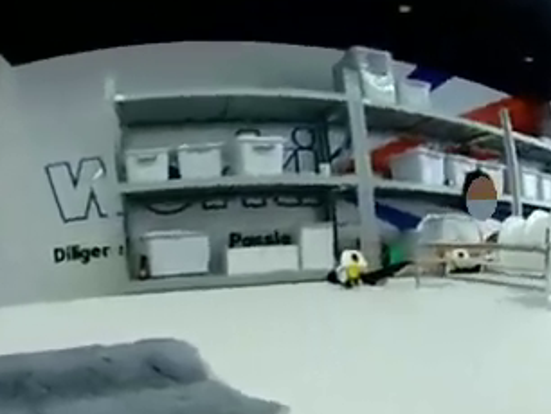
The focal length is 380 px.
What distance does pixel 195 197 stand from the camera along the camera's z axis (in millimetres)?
2704

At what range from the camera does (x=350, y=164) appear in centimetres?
296.2

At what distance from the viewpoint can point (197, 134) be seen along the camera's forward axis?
277.9 cm

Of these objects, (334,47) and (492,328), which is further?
(334,47)

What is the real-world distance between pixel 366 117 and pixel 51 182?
2342 mm

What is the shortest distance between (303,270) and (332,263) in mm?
240

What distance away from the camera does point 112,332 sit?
18.96 inches

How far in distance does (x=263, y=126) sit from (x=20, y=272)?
2134mm

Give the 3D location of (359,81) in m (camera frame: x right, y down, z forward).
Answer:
(0.594, -0.886, 2.516)

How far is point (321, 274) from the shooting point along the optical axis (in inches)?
93.15

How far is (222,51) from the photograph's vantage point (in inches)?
117.26

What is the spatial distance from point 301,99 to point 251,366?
2.310 metres

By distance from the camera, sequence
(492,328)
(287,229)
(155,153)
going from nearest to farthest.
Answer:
1. (492,328)
2. (155,153)
3. (287,229)

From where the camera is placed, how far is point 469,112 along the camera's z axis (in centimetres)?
362.3

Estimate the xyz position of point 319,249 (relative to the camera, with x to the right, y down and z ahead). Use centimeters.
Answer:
(28.8, 26.7, 246.5)

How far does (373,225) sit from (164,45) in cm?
211.5

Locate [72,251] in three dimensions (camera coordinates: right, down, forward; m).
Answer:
(-1.441, 0.266, 2.447)

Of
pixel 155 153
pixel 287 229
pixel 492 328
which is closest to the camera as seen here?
pixel 492 328

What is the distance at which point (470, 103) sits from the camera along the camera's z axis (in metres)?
3.647

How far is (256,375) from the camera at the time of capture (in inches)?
11.81

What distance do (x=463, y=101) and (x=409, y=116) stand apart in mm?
1463

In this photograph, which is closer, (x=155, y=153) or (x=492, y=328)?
(x=492, y=328)
